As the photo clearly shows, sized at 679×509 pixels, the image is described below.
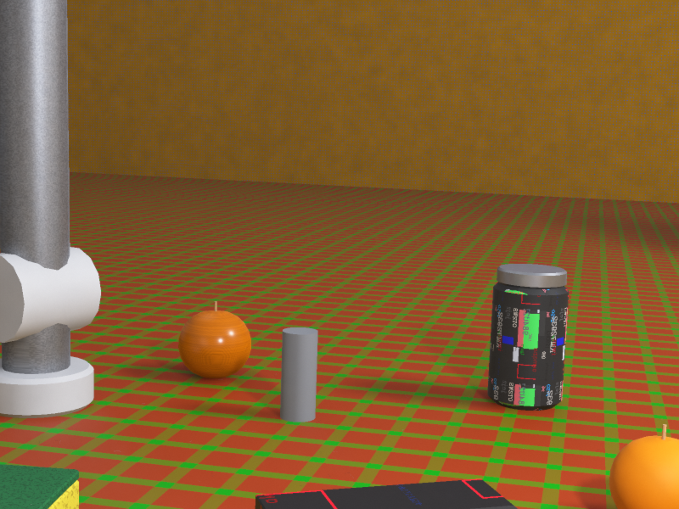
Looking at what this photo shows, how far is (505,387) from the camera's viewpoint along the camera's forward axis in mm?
1010

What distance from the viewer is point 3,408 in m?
0.926

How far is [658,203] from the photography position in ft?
12.053

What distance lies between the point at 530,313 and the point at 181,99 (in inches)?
128.30

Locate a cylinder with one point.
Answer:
(299, 374)

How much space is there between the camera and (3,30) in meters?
0.911

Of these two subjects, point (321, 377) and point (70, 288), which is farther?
point (321, 377)

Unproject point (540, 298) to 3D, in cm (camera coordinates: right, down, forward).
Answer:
(18.6, 4.0, 98.9)

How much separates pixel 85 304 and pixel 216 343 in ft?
0.487

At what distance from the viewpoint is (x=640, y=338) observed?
1.367 meters

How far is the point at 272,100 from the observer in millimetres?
4005

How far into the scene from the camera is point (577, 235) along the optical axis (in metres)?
2.558

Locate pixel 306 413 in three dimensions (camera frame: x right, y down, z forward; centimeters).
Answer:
(-2.9, 14.1, 94.8)

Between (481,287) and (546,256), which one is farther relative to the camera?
(546,256)

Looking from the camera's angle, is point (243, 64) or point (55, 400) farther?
point (243, 64)

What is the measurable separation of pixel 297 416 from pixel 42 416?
0.222 m

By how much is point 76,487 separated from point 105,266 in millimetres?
1135

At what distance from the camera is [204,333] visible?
1.058 metres
